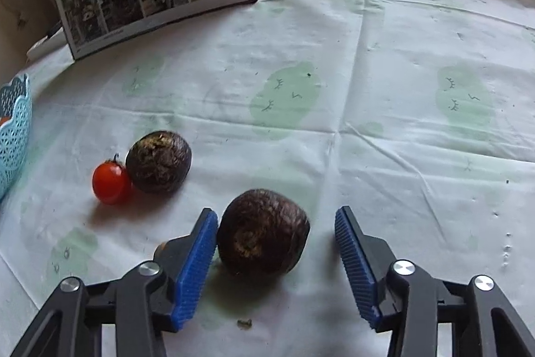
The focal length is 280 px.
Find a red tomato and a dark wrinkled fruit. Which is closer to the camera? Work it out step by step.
Red tomato: pixel (110, 182), depth ≈ 14.5 cm
Dark wrinkled fruit: pixel (263, 238), depth ≈ 10.5 cm
Compare the depths: 10.5 < 14.5
Closer: dark wrinkled fruit
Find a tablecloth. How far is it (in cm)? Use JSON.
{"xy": [416, 114], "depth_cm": 15.5}
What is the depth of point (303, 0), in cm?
27.7
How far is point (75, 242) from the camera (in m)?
0.141
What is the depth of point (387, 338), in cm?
8.7
